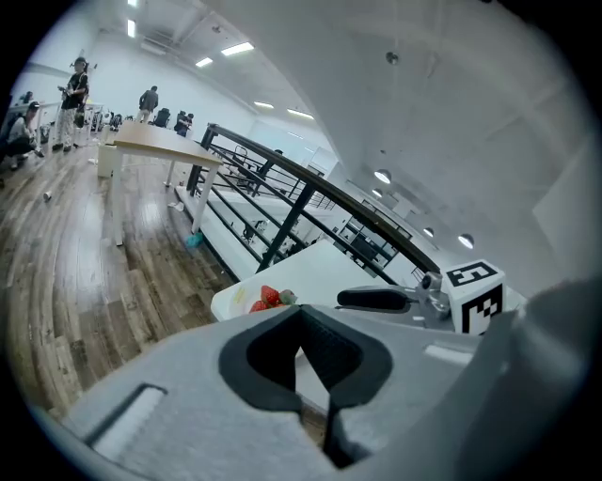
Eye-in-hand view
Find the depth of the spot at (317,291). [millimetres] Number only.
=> 356
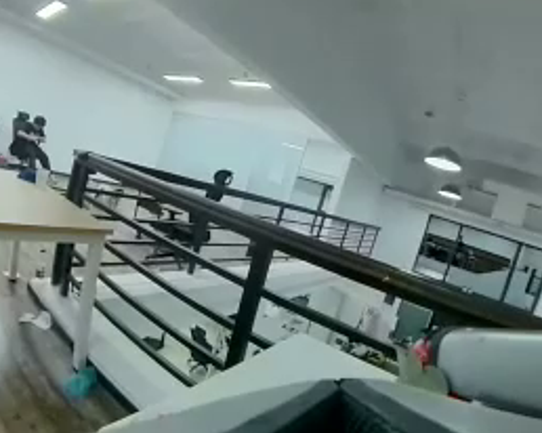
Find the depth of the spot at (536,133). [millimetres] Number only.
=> 4174
